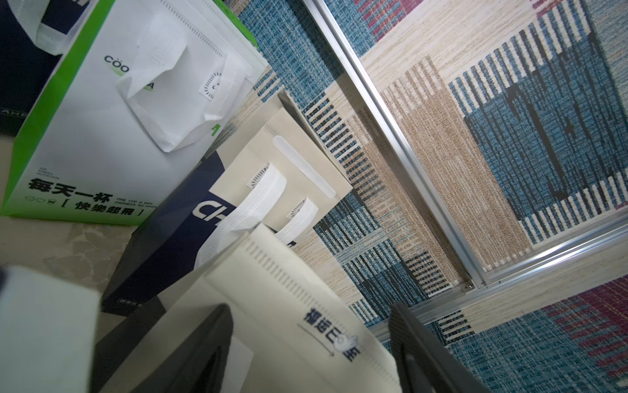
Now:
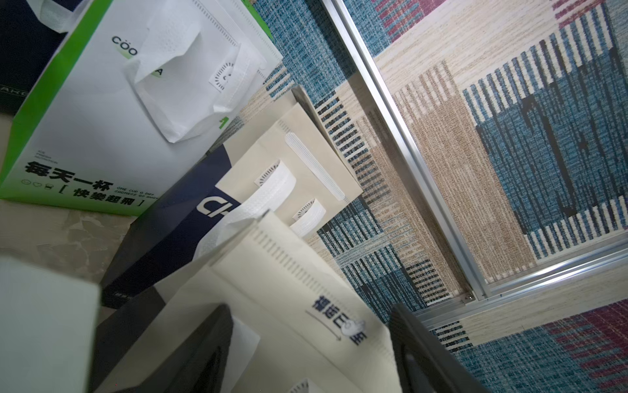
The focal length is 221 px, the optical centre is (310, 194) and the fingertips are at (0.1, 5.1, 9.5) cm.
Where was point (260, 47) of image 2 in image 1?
[246, 56]
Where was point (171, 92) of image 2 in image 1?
[163, 104]
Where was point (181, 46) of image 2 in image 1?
[169, 60]
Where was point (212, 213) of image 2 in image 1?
[207, 217]
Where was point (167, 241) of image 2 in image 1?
[166, 247]
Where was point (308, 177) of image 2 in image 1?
[298, 178]
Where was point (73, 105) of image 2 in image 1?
[71, 122]
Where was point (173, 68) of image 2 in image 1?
[164, 81]
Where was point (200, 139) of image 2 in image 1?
[194, 147]
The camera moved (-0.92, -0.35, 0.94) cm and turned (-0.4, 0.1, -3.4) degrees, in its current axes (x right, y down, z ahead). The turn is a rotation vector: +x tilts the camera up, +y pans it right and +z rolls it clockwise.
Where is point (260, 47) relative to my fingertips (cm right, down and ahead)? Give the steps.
Same point in image 1: (246, 56)
Lens distortion: small
With the camera's turn undone = (246, 56) rotated by (0.4, -0.1, 3.4) degrees = (254, 50)
Shift in x = 254 − 260 = -6 px, too small to triangulate
Estimated depth ≈ 21.5 cm
Right of the camera ≈ -4.9 cm
Down from the camera ≈ -13.3 cm
Offset = (right, down, depth) − fingertips = (-4.9, -13.3, 21.5) − (0.1, 5.1, 9.5) = (-5.0, -18.4, 12.0) cm
If I closed now, would that point be between the fingertips? no
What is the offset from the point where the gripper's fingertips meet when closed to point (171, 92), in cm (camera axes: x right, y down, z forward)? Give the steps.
Same point in image 1: (163, 104)
Lens distortion: small
With the camera's turn undone = (163, 104) rotated by (0.4, -0.1, 3.4) degrees = (168, 93)
Shift in x = 168 − 171 = -3 px, too small to triangulate
Estimated depth ≈ 19.9 cm
Right of the camera ≈ -12.6 cm
Down from the camera ≈ -8.6 cm
Offset = (right, down, depth) − fingertips = (-12.6, -8.6, 19.9) − (0.1, 5.1, 9.5) = (-12.7, -13.7, 10.4) cm
If I closed now, would that point be between the fingertips? no
